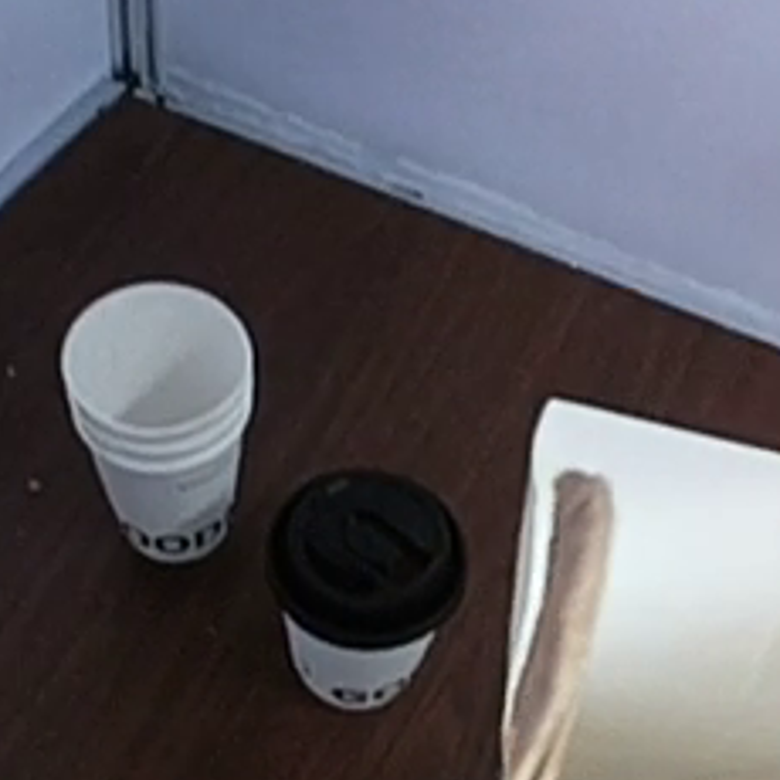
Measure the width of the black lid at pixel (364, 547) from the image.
3.2 in
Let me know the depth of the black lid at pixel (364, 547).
Approximately 18.6 in.
